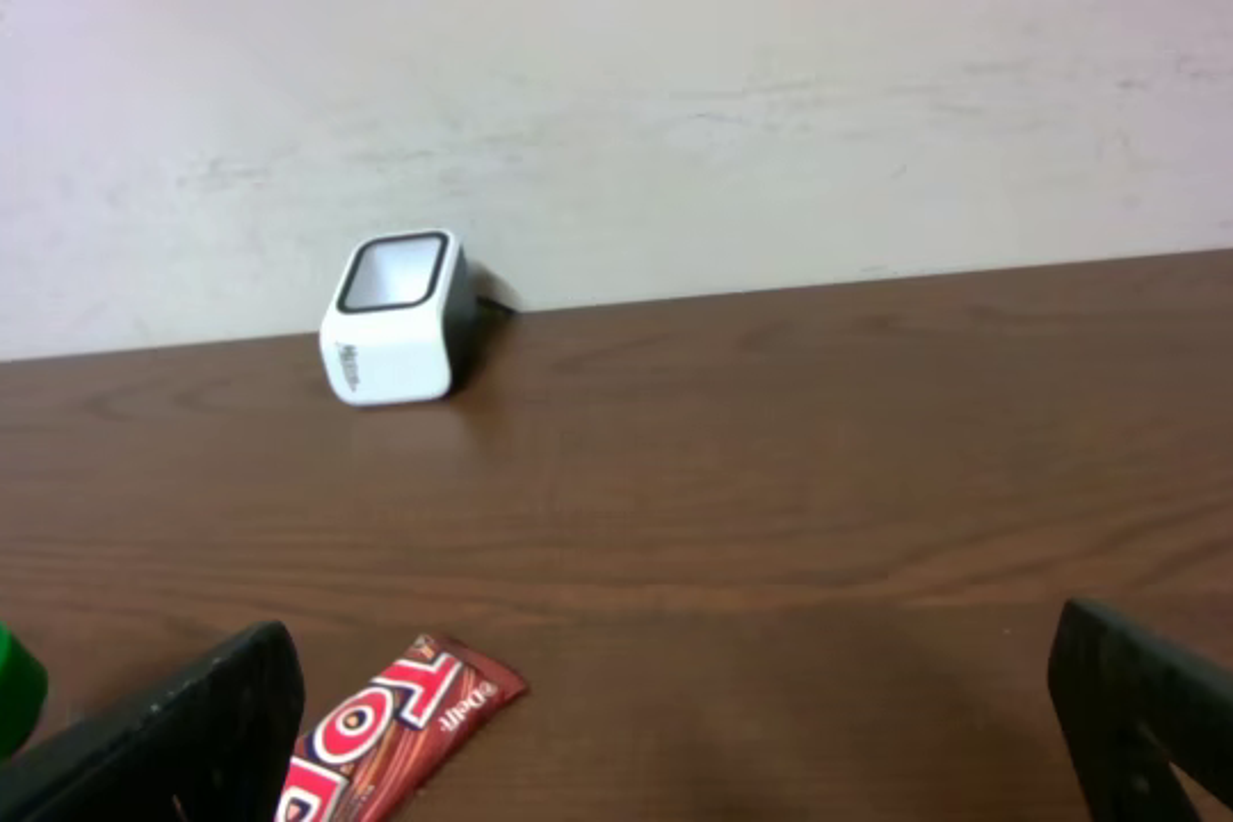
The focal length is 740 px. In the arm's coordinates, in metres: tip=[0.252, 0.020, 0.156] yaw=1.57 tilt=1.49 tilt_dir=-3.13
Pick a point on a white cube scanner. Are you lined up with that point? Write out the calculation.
White cube scanner: at (398, 332)
Where the gripper would land if lowered vertically: below the picture
Gap right in the picture ≈ -0.186 m
Gap up in the picture ≈ 0.370 m
Picture right, in the arm's axes = (cos(yaw), sin(yaw)) = (cos(1.57), sin(1.57)) = (0.001, 1.000)
Picture up, in the arm's axes = (-sin(yaw), cos(yaw)) = (-1.000, 0.001)
Move = gap right * picture right + gap up * picture up = -0.186 * (0.001, 1.000) + 0.370 * (-1.000, 0.001) = (-0.370, -0.186) m
New position = tip + move = (0.252, 0.020) + (-0.370, -0.186) = (-0.118, -0.166) m
Distance to move = sqrt((-0.370)^2 + (-0.186)^2) = 0.414 m
Lined up (within 0.02 m)? 0.414 >= 0.02, so no
